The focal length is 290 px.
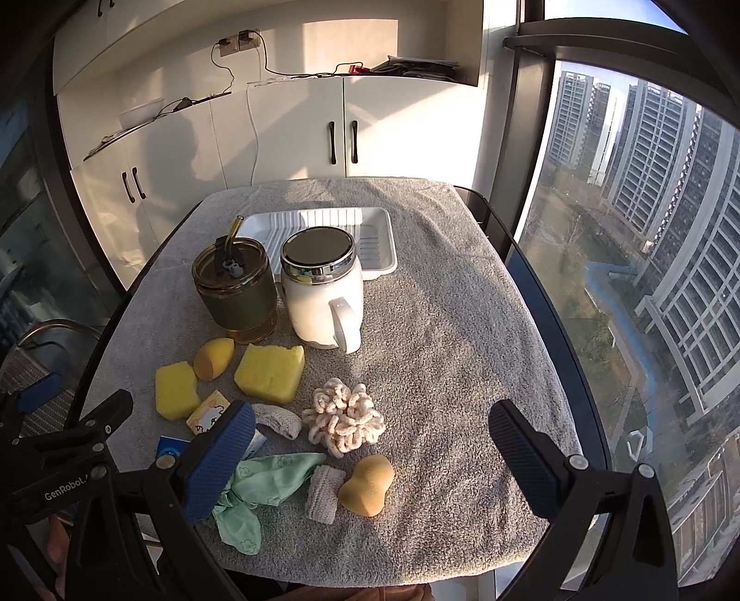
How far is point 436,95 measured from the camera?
1.853ft

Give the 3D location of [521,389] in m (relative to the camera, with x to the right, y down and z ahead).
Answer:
(0.175, 0.080, 0.292)

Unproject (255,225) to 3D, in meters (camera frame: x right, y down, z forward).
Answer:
(-0.223, -0.186, 0.496)

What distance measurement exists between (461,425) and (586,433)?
17.2 centimetres

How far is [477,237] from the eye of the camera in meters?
0.495

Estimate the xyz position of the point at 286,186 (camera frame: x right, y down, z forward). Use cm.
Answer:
(-21.9, -35.0, 65.6)

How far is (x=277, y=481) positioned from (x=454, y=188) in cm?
72.2

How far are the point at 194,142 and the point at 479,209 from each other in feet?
2.735

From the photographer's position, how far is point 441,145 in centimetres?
67.8

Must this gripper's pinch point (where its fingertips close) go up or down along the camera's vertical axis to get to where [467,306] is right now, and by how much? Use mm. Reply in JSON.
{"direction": "up", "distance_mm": 57}

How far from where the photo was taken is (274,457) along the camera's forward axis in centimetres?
22.6

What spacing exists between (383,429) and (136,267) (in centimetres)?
130.2

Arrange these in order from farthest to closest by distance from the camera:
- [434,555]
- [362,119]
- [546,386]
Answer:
[362,119], [546,386], [434,555]

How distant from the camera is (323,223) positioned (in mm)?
505

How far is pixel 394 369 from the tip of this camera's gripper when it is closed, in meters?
0.186

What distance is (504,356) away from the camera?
1.057ft

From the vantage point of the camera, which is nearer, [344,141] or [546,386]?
[546,386]

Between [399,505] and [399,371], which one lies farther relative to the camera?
[399,371]

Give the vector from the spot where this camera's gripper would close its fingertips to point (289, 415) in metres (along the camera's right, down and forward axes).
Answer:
(-0.079, 0.054, 0.124)

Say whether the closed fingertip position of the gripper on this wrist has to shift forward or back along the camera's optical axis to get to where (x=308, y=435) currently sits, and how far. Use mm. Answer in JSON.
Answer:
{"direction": "forward", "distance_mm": 114}

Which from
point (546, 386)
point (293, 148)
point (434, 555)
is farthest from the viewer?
point (293, 148)

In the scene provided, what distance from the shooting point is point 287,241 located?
0.270 meters

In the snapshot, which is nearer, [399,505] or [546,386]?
[399,505]

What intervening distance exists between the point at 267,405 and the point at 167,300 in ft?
0.968

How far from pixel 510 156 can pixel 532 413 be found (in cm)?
69.6

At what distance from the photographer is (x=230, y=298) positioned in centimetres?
26.0

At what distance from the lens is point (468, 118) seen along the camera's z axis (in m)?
0.610
